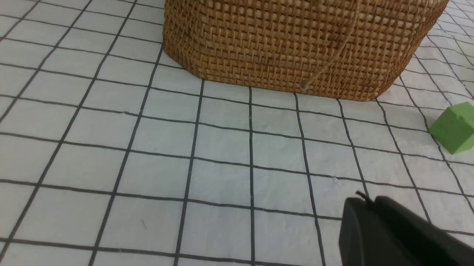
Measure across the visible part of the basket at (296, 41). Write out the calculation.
Physical span ≈ 25.4 cm
Edge pixels: (164, 50), (415, 50)
Span in pixels = 415 − 164 = 251 px
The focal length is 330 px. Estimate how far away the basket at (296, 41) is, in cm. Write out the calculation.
Depth = focal length × physical span / span in pixels = 330 × 25.4 / 251 = 33.4 cm
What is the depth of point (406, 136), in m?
0.334
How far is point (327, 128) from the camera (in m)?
0.317
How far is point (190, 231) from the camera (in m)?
0.216
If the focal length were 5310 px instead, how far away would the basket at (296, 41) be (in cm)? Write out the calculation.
Depth = focal length × physical span / span in pixels = 5310 × 25.4 / 251 = 537.3 cm
